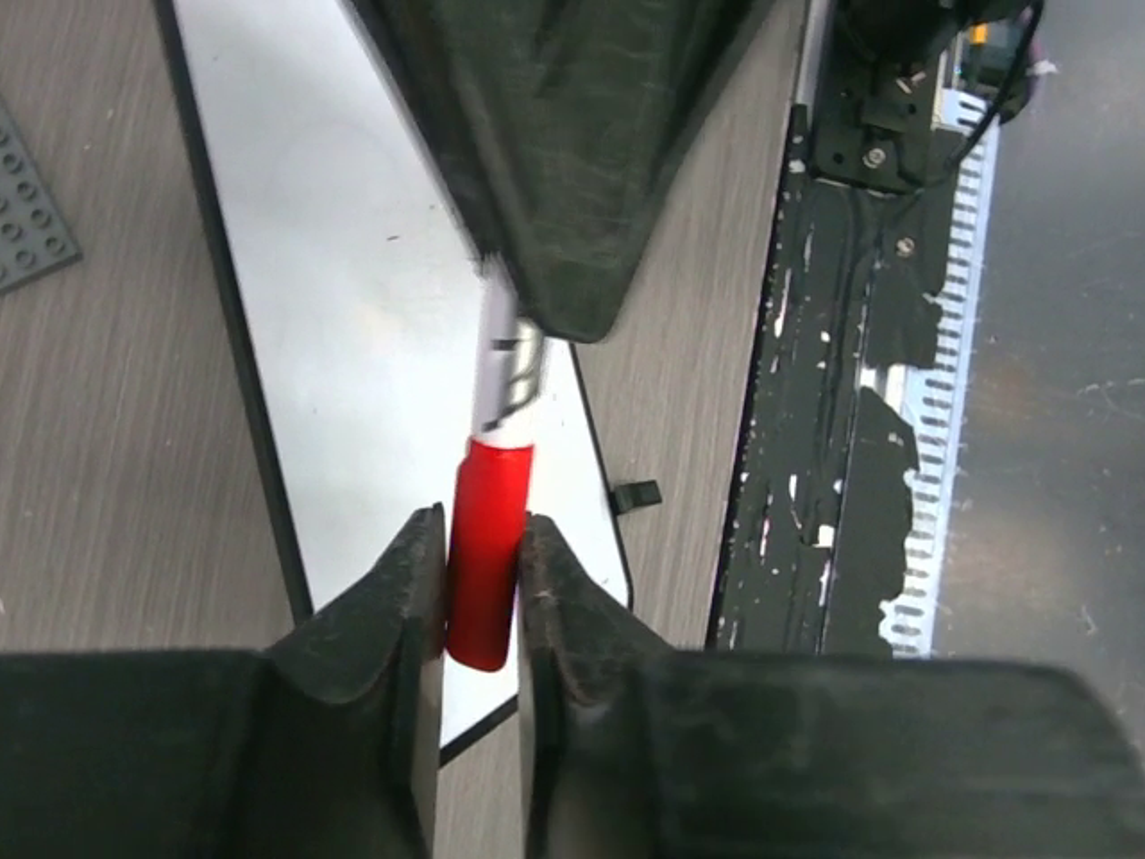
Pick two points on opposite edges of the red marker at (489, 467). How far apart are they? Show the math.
Physical size ≈ 1.1 cm
Edge pixels: (462, 464), (530, 473)
Size in the image = √((530 - 462)² + (473 - 464)²) = 69 px
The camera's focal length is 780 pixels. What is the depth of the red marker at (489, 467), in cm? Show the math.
Distance from the camera = focal length × physical size / size in the image = 780 × 1.1 / 69 = 12.4 cm
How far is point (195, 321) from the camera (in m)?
0.408
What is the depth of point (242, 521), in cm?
40.4
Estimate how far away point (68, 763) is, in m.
0.031
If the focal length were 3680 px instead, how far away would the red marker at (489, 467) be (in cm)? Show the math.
Distance from the camera = focal length × physical size / size in the image = 3680 × 1.1 / 69 = 58.7 cm
